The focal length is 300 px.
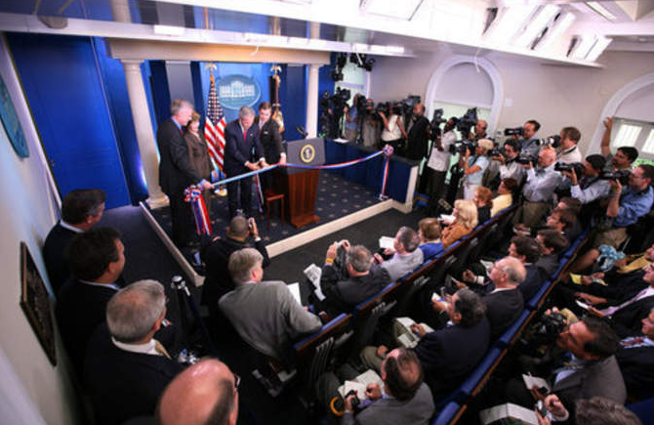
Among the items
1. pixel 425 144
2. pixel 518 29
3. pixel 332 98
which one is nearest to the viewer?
pixel 518 29

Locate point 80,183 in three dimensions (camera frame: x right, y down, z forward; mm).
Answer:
(-3913, -464, 4723)

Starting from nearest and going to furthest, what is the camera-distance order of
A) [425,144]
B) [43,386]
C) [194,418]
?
[194,418], [43,386], [425,144]

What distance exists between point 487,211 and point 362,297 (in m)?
2.26

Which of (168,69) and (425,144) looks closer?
(168,69)

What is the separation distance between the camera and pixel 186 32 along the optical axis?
3111mm

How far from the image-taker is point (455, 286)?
317 cm

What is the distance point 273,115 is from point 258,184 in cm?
195

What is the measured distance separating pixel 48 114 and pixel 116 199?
5.09 ft

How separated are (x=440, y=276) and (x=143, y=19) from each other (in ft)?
10.9

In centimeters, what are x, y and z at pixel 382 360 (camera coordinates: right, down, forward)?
(42, 113, 230)

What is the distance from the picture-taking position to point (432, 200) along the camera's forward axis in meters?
5.68

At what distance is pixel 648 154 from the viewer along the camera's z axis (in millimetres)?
5653

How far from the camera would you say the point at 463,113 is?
7400 millimetres

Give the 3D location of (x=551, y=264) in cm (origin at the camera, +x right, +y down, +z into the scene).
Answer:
(214, 50, 289)

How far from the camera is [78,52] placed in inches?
166

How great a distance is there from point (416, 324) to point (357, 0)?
237 centimetres

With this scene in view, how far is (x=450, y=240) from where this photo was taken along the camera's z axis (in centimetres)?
330

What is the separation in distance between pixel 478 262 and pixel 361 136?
485 cm

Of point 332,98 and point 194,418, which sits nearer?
point 194,418

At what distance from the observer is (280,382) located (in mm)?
2338

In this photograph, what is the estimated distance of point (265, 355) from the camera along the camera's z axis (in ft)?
7.40

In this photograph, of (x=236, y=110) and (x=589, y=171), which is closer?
(x=589, y=171)
